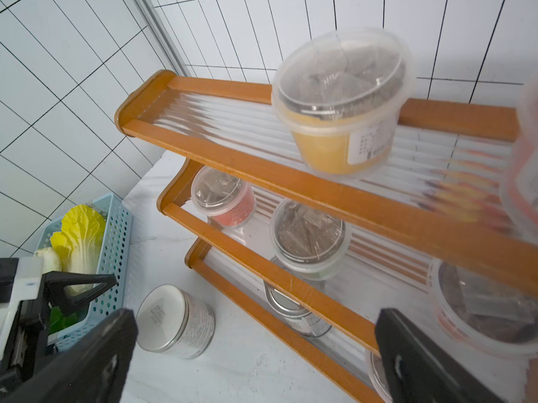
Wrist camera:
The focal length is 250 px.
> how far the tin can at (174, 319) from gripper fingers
323 millimeters
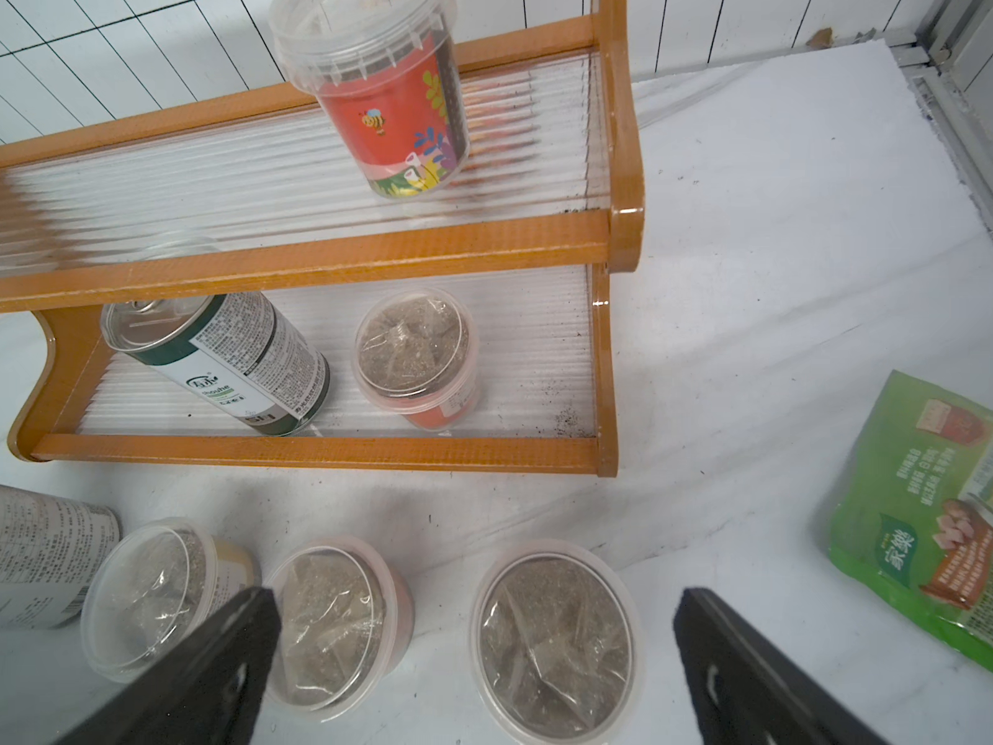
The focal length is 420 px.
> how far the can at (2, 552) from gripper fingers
337 millimeters
